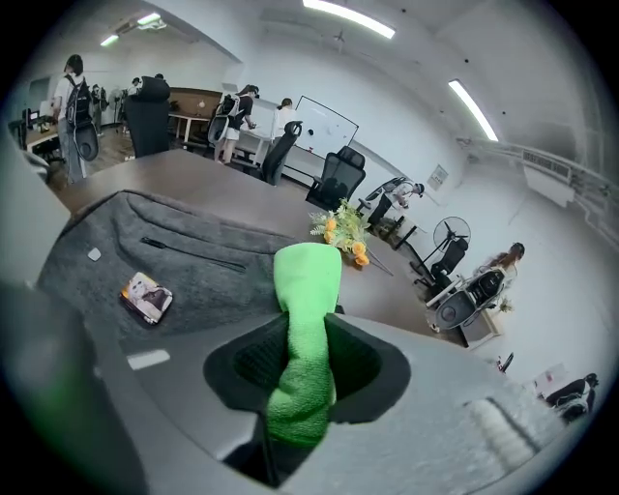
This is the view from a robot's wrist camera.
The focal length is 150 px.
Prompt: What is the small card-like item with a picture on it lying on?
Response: Dark grey fabric.

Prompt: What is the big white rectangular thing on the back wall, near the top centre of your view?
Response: A whiteboard.

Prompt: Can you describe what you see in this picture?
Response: A gripper holds a green cloth above a table with dark grey fabric and a bunch of flowers, in an office-like room with chairs, a whiteboard and several people in the background.

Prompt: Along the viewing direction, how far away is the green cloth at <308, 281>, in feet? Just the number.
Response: 0.4

